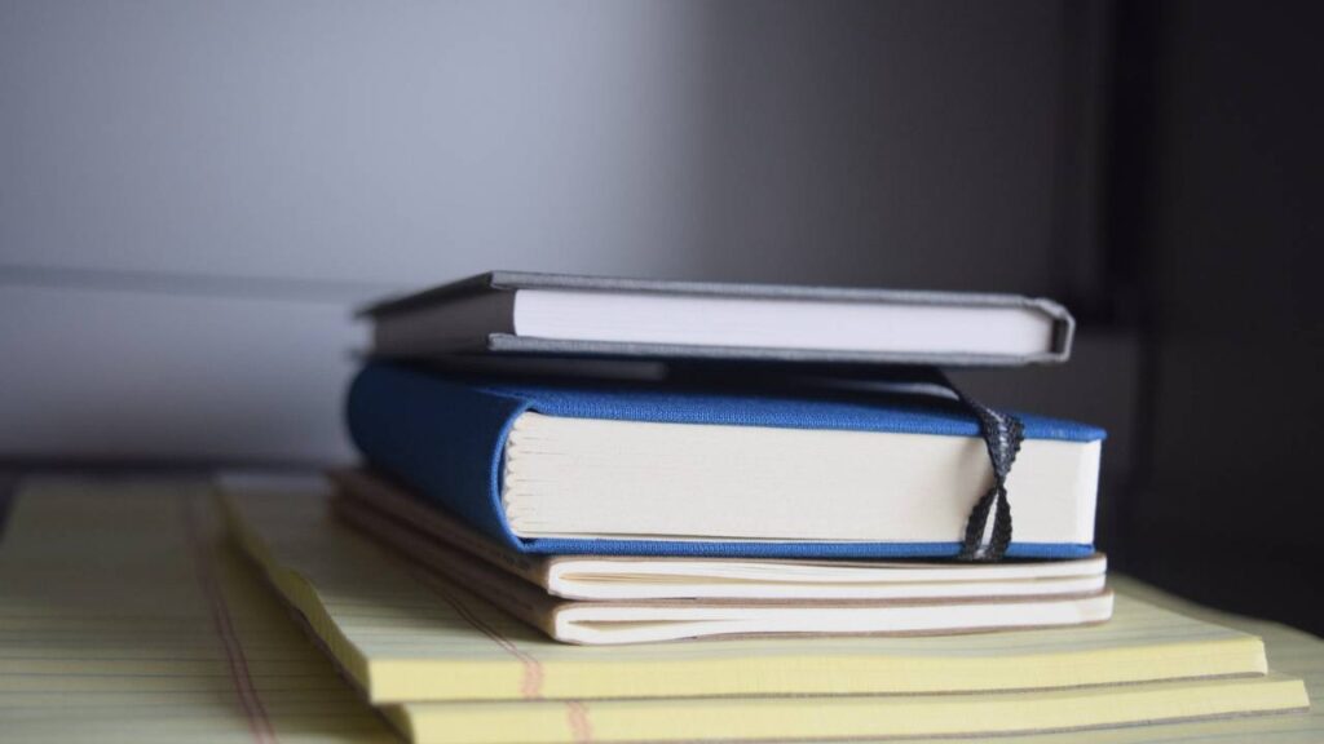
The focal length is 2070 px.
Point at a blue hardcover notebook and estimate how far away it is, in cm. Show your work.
Location: (713, 468)
Endpoints: (352, 435), (1094, 494)
Span in the image = sqrt((1094 - 352)^2 + (494 - 435)^2) = 744 px
Real span ≈ 18.2 cm
Depth = focal length * real span / span in the image = 2070 * 18.2 / 744 = 50.6 cm
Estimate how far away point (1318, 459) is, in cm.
64.0
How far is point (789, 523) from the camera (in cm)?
50.4
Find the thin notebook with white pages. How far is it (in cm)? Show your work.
Location: (719, 319)
Endpoints: (365, 314), (1068, 330)
Span in the image = sqrt((1068 - 365)^2 + (330 - 314)^2) = 703 px
Real span ≈ 17.6 cm
Depth = focal length * real span / span in the image = 2070 * 17.6 / 703 = 51.8 cm
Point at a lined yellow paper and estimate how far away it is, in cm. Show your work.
Location: (521, 663)
Endpoints: (276, 584), (1261, 672)
Span in the image = sqrt((1261 - 276)^2 + (672 - 584)^2) = 989 px
Real span ≈ 23.5 cm
Depth = focal length * real span / span in the image = 2070 * 23.5 / 989 = 49.2 cm
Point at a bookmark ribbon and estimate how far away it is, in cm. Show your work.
Location: (996, 495)
Endpoints: (989, 561), (992, 410)
Span in the image = sqrt((992 - 989)^2 + (561 - 410)^2) = 151 px
Real span ≈ 3.8 cm
Depth = focal length * real span / span in the image = 2070 * 3.8 / 151 = 52.1 cm
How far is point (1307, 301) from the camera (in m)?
0.653
